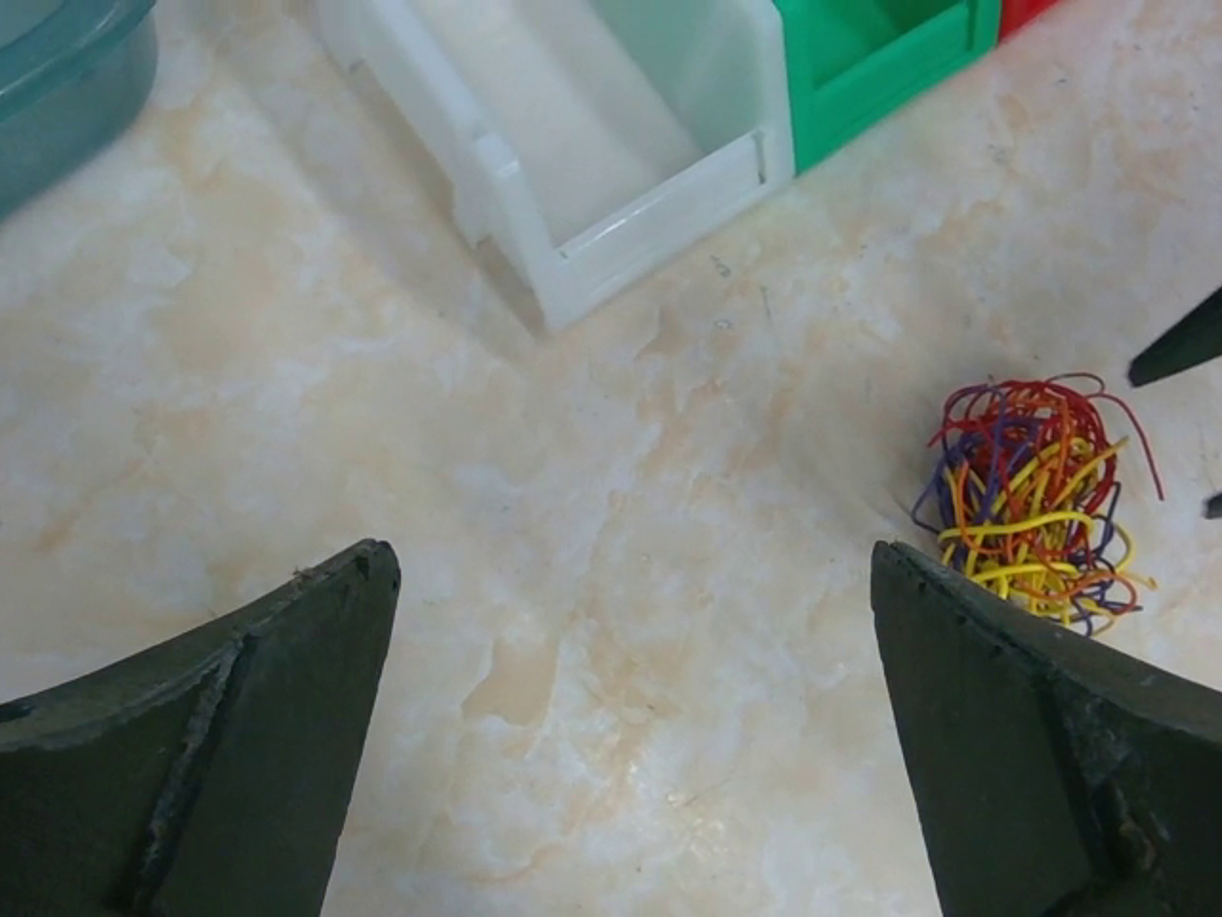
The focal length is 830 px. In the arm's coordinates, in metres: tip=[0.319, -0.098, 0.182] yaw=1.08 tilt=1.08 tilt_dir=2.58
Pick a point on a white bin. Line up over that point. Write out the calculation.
White bin: pixel (596, 109)
Going straight down, the gripper lands at: (575, 602)
Gap right in the picture ~ 0.006 m
Gap up in the picture ~ 0.205 m
Picture right, in the arm's axes = (cos(yaw), sin(yaw)) = (cos(1.08), sin(1.08)) = (0.471, 0.882)
Picture up, in the arm's axes = (-sin(yaw), cos(yaw)) = (-0.882, 0.471)
Move = gap right * picture right + gap up * picture up = 0.006 * (0.471, 0.882) + 0.205 * (-0.882, 0.471) = (-0.178, 0.102) m
Target = tip + move = (0.319, -0.098) + (-0.178, 0.102) = (0.141, 0.004) m
Length of the move = sqrt((-0.178)**2 + 0.102**2) = 0.205 m
Lined up before the move (within 0.02 m)? 0.205 >= 0.02, so no
